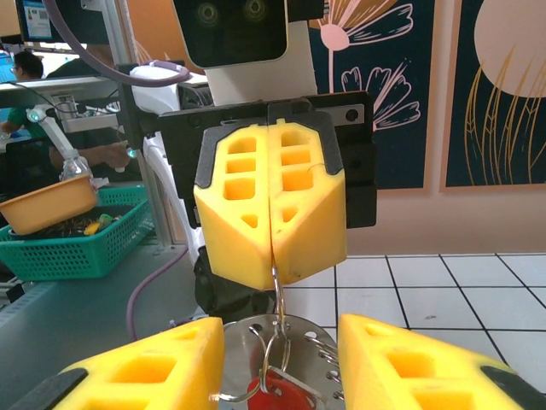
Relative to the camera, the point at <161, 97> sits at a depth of 38.7 centimetres.
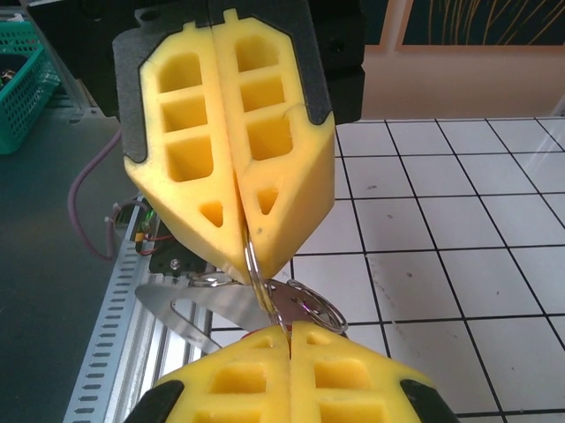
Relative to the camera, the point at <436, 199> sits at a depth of 53.8 centimetres.
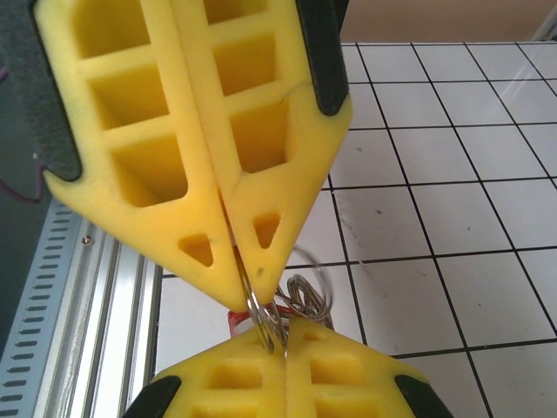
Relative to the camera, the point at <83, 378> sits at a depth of 30.4 centimetres.
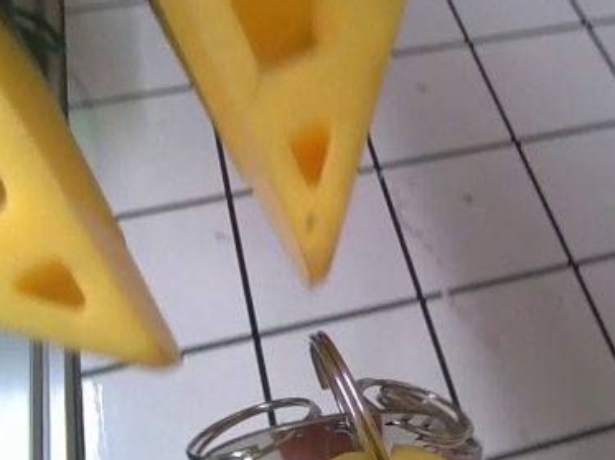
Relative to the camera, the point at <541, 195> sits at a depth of 42.2 centimetres.
